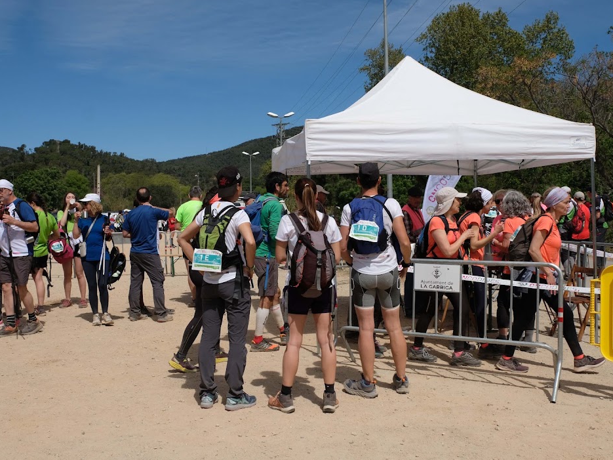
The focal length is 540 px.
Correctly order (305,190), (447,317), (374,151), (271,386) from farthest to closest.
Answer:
(447,317)
(374,151)
(271,386)
(305,190)

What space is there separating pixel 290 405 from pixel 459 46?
1331 inches

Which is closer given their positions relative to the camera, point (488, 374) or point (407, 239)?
point (407, 239)

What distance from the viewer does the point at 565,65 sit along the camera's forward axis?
768 inches

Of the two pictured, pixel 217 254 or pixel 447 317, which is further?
pixel 447 317

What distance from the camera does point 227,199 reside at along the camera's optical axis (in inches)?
171

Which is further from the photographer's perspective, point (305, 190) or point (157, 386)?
point (157, 386)

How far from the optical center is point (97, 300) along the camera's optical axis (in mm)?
7562

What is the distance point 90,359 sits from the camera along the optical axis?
232 inches

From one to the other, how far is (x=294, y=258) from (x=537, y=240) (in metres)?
2.52

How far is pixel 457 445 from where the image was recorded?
3695 mm

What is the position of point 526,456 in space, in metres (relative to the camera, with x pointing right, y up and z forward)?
(1.45, -1.49, 3.53)

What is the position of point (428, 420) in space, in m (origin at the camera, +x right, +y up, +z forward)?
(0.94, -1.47, 4.11)

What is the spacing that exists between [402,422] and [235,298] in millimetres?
1605

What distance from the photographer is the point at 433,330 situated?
691cm

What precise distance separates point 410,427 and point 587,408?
1565 millimetres

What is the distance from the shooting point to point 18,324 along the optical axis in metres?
7.09

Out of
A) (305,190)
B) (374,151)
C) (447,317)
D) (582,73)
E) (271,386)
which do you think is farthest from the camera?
(582,73)

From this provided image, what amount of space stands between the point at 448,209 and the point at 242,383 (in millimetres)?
2502

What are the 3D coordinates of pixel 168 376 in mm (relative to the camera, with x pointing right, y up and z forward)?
(-1361, -1445, 5293)

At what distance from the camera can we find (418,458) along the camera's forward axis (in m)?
3.51

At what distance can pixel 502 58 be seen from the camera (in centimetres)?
3394

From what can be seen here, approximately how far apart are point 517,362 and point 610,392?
0.86 meters
